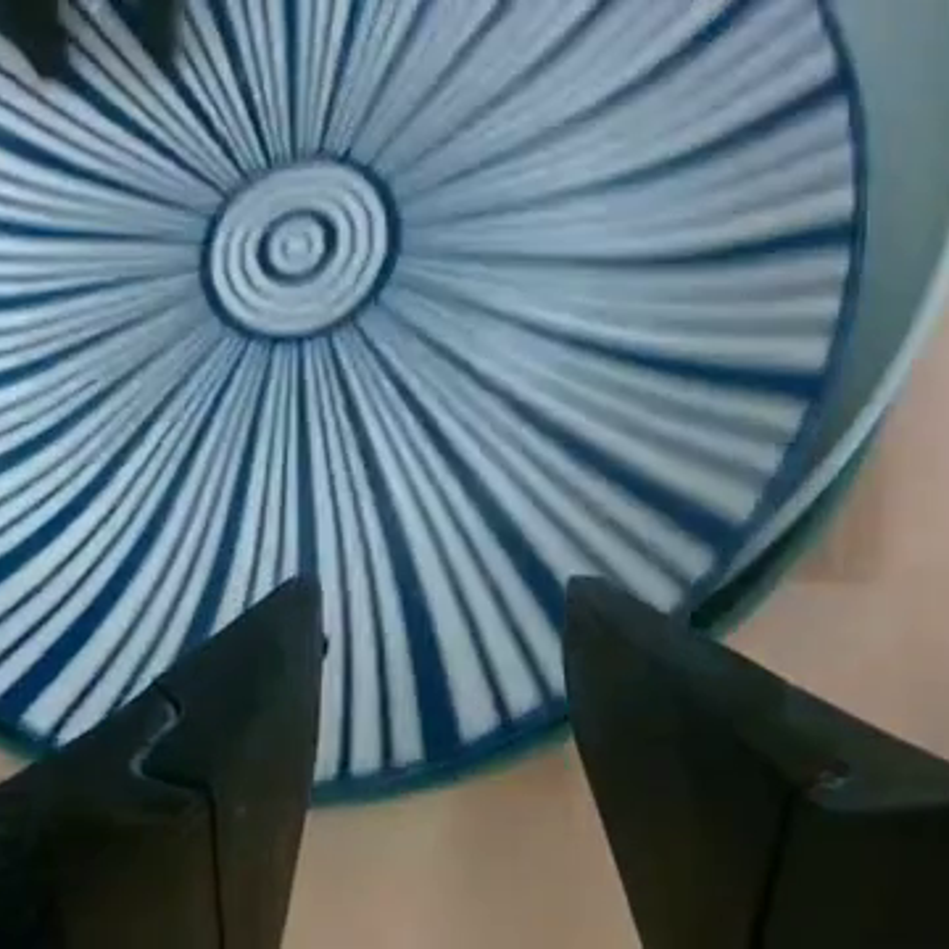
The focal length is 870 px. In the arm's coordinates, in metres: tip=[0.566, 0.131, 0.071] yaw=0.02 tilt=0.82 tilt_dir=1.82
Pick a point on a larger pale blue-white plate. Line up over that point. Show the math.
Larger pale blue-white plate: at (351, 301)
Where the gripper would land: (504, 669)
Offset right in the picture ≈ -0.026 m
Offset up in the picture ≈ 0.073 m
Picture right, in the arm's axes = (cos(yaw), sin(yaw)) = (cos(0.02), sin(0.02)) = (1.000, 0.020)
Picture up, in the arm's axes = (-sin(yaw), cos(yaw)) = (-0.020, 1.000)
Move = offset right * picture right + offset up * picture up = -0.026 * (1.000, 0.020) + 0.073 * (-0.020, 1.000) = (-0.027, 0.072) m
Target = tip + move = (0.566, 0.131) + (-0.027, 0.072) = (0.539, 0.203) m
Length of the move = sqrt((-0.027)^2 + 0.072^2) = 0.077 m
Lined up before the move (within 0.02 m)? 0.077 >= 0.02, so no
